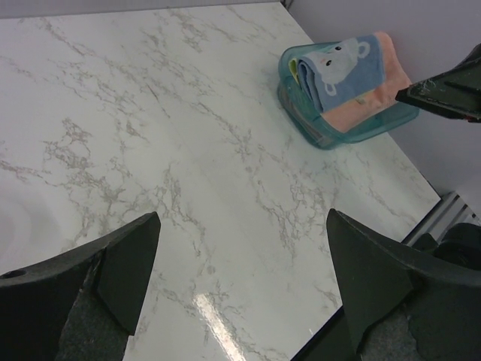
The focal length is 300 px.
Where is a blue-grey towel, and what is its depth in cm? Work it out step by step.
Location: (336, 73)
Edge pixels: (333, 45), (351, 98)
Apparent size = sqrt((351 - 333)^2 + (98 - 45)^2) = 56 px
Actual size ≈ 12.7 cm
Distance = focal length * actual size / apparent size = 300 * 12.7 / 56 = 68.0 cm
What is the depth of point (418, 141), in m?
0.78
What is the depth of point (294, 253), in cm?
50.0
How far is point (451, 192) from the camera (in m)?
0.77
